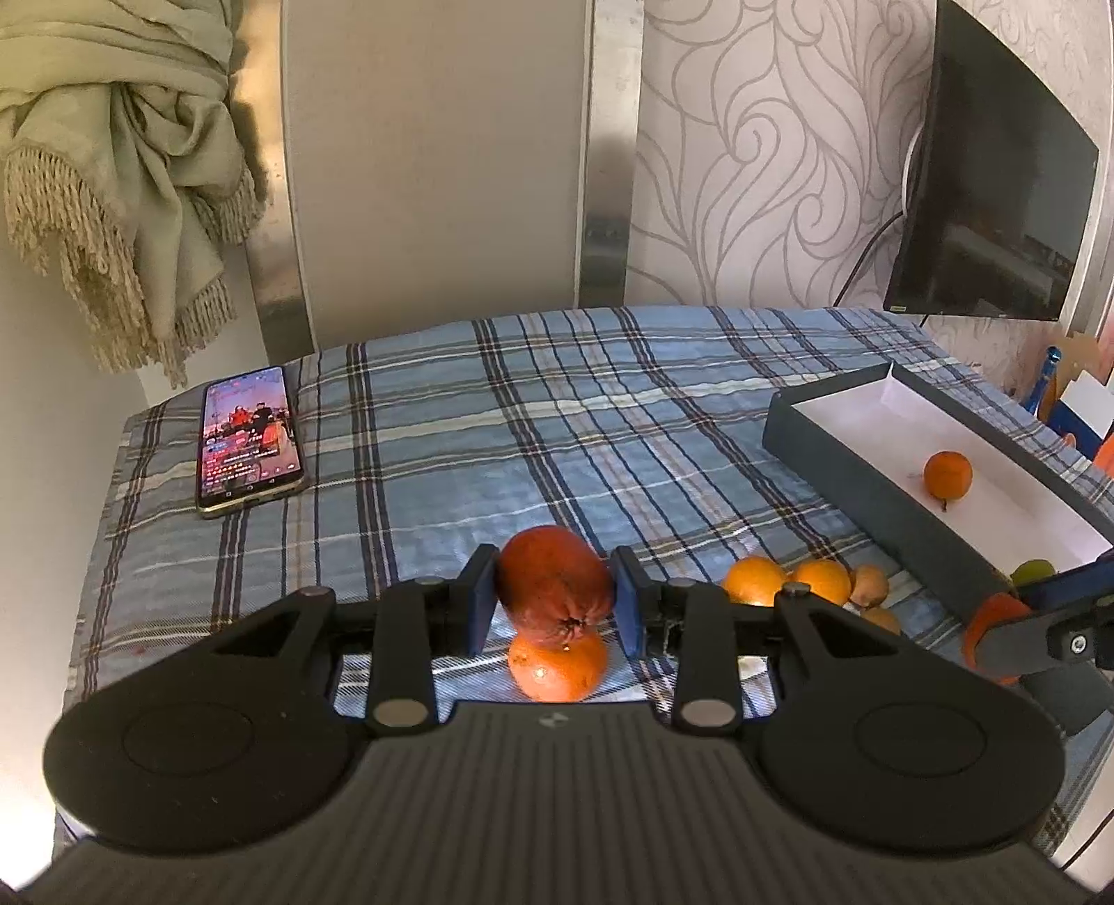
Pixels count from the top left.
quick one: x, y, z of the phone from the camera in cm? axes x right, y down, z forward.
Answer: (-20.5, 1.1, 30.6)
